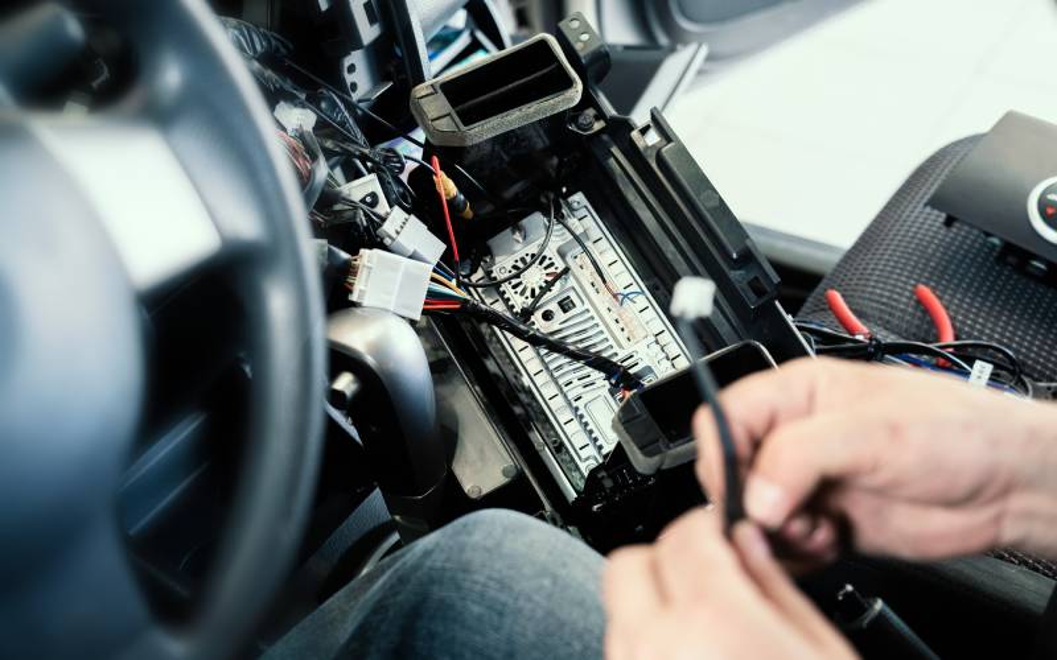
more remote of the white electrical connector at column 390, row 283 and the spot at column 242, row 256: the white electrical connector at column 390, row 283
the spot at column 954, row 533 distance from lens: 62 cm
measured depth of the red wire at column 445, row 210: 90 cm
